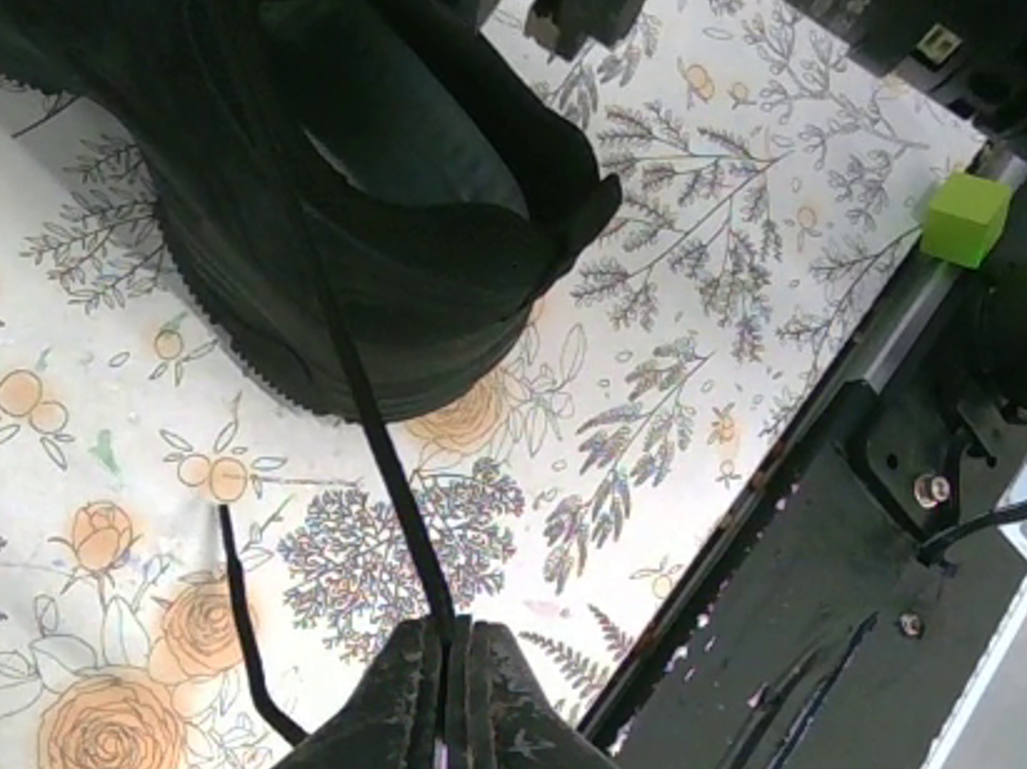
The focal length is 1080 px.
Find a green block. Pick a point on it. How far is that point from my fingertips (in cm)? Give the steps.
Where the fingertips would meet: pixel (459, 646), depth ~ 14.9 cm
Green block: pixel (965, 218), depth ~ 43.3 cm
Forward = object depth - fingertip depth = 43.3 - 14.9 = 28.4 cm
Right of the fingertips ~ 20.1 cm
Down from the fingertips ~ -13.7 cm
Distance = sqrt(forward**2 + right**2 + down**2) = sqrt(28.4**2 + 20.1**2 + (-13.7)**2) = 37.4 cm
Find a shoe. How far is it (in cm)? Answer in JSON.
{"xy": [318, 181], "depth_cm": 24.1}
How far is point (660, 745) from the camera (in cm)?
37.3
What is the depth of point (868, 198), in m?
0.435
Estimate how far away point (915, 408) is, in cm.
42.6
